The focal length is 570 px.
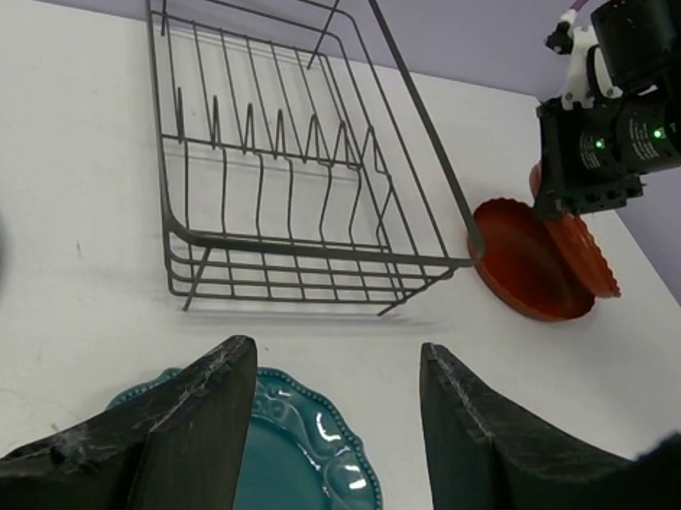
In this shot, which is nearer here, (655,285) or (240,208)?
(240,208)

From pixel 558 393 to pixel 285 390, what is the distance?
294 mm

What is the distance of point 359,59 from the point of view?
30.44 inches

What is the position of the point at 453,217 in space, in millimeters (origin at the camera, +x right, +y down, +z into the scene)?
(129, -42, 651)

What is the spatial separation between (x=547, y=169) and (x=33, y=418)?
0.440 meters

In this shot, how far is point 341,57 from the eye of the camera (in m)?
0.758

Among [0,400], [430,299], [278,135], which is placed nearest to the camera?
[0,400]

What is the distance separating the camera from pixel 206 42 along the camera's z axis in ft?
2.161

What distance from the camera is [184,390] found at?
104 millimetres

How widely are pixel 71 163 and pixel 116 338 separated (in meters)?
0.169

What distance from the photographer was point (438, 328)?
1.755ft

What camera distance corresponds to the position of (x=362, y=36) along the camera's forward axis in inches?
29.55

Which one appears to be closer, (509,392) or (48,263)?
(48,263)

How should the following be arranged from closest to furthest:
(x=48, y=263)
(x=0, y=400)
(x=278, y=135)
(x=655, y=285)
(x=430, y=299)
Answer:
(x=0, y=400), (x=48, y=263), (x=430, y=299), (x=278, y=135), (x=655, y=285)

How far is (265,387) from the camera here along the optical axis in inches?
16.01

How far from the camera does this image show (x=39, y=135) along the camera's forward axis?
0.485 m

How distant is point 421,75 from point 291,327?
503 millimetres

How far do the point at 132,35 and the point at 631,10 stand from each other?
0.483 meters

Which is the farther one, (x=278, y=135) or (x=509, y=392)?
(x=278, y=135)

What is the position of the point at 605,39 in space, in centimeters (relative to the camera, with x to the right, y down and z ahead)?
(17.8, -14.5, 38.4)

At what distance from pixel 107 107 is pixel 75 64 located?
2.37 inches

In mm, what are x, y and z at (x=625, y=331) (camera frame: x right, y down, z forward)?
(338, 91, 657)

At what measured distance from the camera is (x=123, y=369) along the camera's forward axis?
39.1 cm
